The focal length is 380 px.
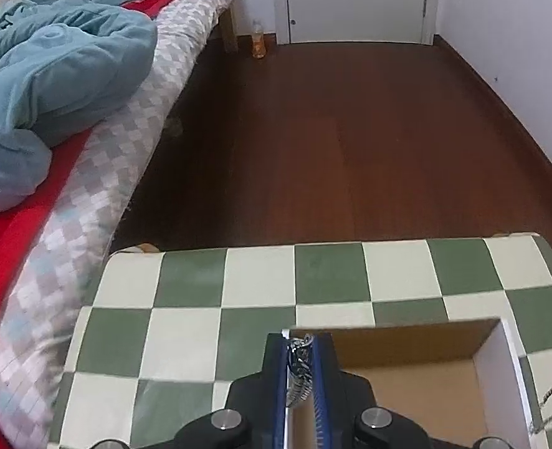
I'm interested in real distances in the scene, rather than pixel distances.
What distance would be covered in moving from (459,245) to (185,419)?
1.140 feet

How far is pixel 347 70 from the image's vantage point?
178.3 cm

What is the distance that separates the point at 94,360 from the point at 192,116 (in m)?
1.363

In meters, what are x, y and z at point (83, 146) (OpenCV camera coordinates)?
(-0.330, -0.136, 0.588)

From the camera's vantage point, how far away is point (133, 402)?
312 mm

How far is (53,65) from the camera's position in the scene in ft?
1.319

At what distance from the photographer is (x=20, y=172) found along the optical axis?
1.399 feet

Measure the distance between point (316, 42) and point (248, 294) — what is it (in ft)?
6.804

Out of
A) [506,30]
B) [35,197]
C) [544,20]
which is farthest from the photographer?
[506,30]

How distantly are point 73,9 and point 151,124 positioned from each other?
0.384 m

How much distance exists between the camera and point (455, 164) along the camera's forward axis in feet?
4.028

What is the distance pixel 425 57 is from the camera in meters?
1.910

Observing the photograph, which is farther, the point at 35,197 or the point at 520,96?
the point at 520,96

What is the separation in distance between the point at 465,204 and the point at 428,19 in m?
1.468

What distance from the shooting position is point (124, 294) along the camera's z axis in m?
0.400

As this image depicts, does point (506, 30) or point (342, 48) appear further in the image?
point (342, 48)

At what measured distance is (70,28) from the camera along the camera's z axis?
56.2 centimetres

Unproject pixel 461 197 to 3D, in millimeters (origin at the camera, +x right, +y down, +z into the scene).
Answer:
(592, -92, 1118)

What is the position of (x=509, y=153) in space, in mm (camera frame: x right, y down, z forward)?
(904, -289, 1270)

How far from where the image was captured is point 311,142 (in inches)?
53.60

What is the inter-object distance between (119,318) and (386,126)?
1285 mm

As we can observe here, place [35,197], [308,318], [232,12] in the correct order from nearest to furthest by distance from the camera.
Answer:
[308,318] → [35,197] → [232,12]

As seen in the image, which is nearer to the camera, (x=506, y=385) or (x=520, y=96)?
(x=506, y=385)
